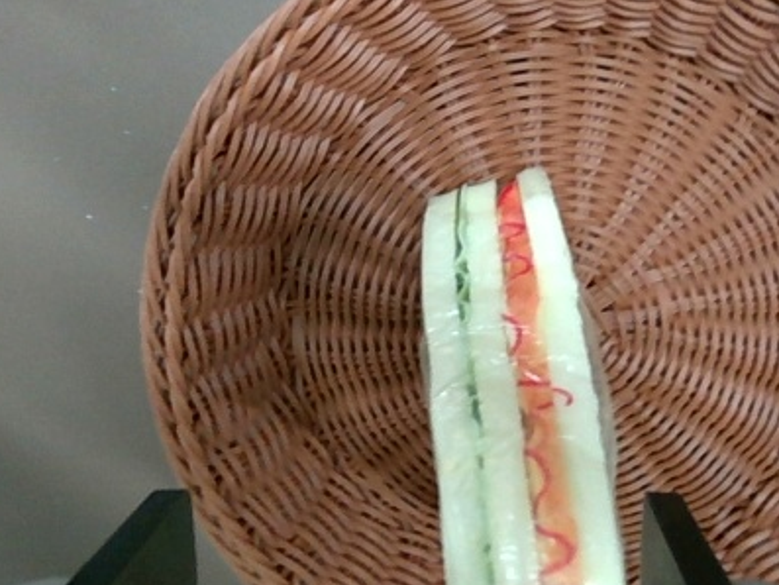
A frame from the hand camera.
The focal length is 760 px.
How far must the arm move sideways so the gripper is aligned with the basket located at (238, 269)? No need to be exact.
left 8 cm
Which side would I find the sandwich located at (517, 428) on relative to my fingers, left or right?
right
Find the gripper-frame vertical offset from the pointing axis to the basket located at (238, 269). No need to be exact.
up 3 cm
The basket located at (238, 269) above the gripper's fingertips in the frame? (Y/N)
Y
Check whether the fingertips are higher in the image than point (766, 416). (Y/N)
N
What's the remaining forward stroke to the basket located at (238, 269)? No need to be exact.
12 cm
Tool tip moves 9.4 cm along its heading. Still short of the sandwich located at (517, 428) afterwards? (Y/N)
N
